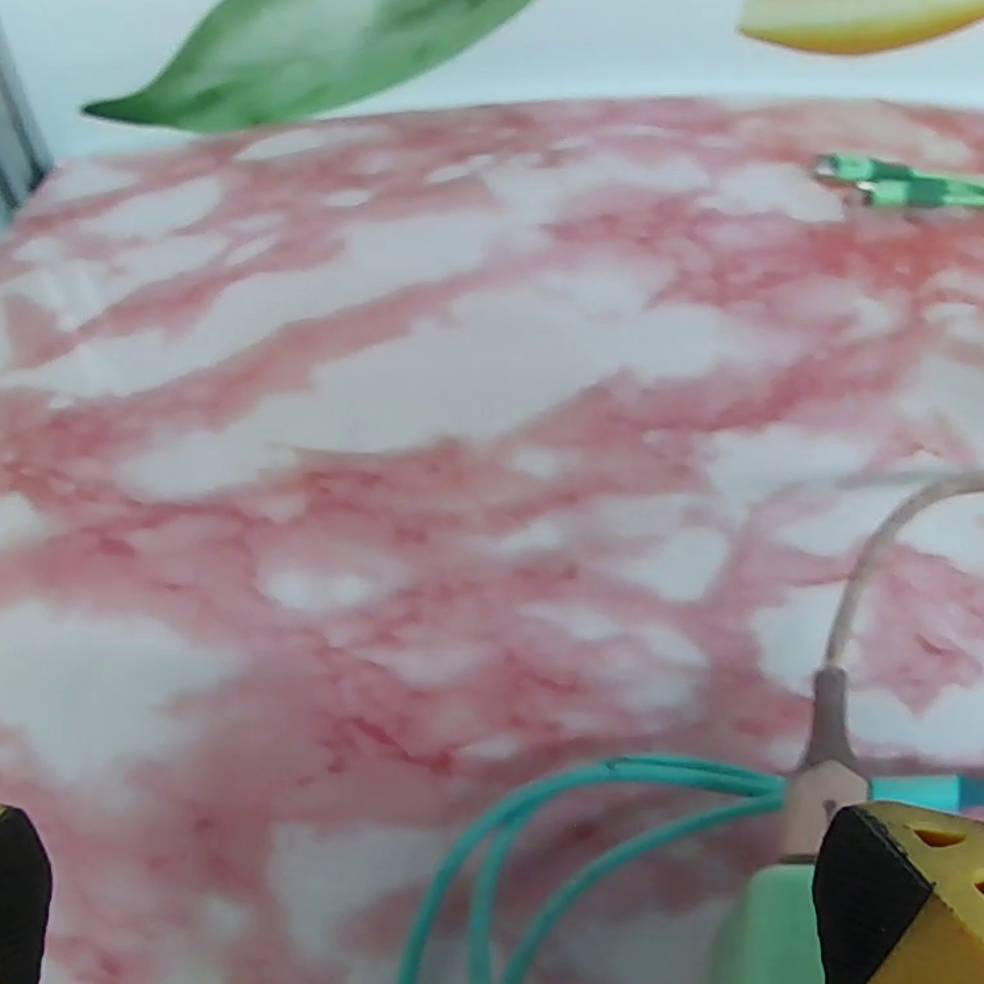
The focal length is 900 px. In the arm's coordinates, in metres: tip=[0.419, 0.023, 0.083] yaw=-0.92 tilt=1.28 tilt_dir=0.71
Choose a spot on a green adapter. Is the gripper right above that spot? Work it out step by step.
Green adapter: pixel (766, 979)
Where the gripper would land: (456, 963)
Gap right in the image ≈ 0.049 m
Gap up in the image ≈ -0.018 m
Image right, in the arm's axes = (cos(yaw), sin(yaw)) = (cos(-0.92), sin(-0.92)) = (0.606, -0.796)
Image up, in the arm's axes = (-sin(yaw), cos(yaw)) = (0.796, 0.606)
Move = gap right * image right + gap up * image up = 0.049 * (0.606, -0.796) + (-0.018) * (0.796, 0.606) = (0.015, -0.050) m
New position = tip + move = (0.419, 0.023) + (0.015, -0.050) = (0.434, -0.027) m
Distance to move = sqrt(0.015^2 + (-0.050)^2) = 0.052 m
Lined up (within 0.02 m)? 0.052 >= 0.02, so no
